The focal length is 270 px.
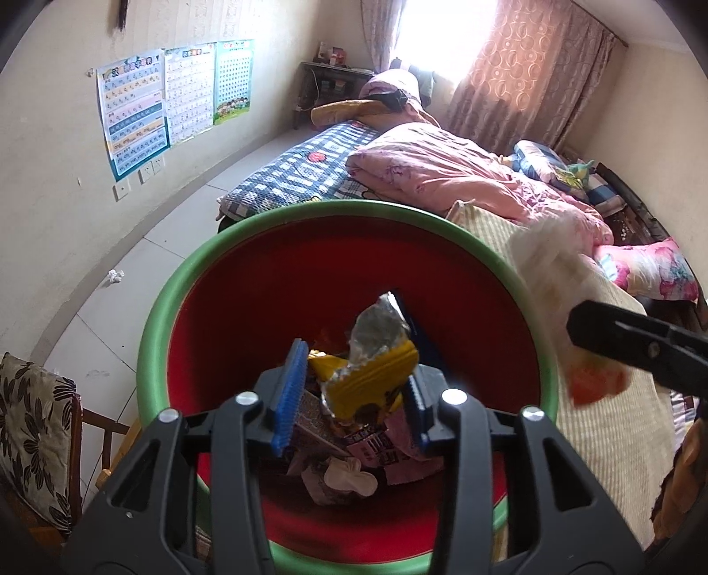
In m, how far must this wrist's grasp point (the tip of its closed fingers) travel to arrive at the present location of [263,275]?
0.098

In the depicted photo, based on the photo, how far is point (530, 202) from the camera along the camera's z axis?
1.173 m

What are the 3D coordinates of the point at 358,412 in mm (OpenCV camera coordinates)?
(2, 47, 86)

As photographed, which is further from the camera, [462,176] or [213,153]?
[213,153]

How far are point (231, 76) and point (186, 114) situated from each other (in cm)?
44.4

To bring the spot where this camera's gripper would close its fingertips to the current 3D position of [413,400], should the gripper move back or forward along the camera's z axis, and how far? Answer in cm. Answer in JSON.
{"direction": "back", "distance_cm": 5.1}

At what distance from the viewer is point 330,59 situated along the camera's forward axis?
6.781 feet

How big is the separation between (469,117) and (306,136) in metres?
1.596

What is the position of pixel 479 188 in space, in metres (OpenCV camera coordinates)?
(0.445, -0.314, 0.853)

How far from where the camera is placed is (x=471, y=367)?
21.2 cm

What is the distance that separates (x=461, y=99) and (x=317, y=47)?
150.2 cm

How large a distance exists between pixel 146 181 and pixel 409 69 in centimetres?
241.1

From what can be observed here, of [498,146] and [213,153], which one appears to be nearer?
[213,153]

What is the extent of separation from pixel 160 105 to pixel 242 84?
2.343 feet

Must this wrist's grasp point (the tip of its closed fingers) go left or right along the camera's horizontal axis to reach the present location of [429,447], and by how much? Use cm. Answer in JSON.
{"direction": "right", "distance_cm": 2.1}

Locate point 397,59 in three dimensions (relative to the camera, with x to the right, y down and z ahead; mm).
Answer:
(430, -2096, 1971)

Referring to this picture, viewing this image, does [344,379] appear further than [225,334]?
No

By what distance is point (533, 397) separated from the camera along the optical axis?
0.452ft

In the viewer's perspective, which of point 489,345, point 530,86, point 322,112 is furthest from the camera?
point 530,86

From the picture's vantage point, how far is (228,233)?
0.497 ft

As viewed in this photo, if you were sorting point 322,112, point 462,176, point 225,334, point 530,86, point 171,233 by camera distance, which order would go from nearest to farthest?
point 225,334
point 462,176
point 171,233
point 322,112
point 530,86

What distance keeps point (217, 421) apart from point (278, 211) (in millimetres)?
145

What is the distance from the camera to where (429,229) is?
209 mm

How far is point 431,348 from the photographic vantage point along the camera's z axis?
231 millimetres

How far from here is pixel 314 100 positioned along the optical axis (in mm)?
2302

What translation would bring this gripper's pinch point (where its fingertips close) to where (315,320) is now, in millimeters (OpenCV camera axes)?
(-37, 8, 137)

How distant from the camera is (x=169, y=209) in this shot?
133.6 cm
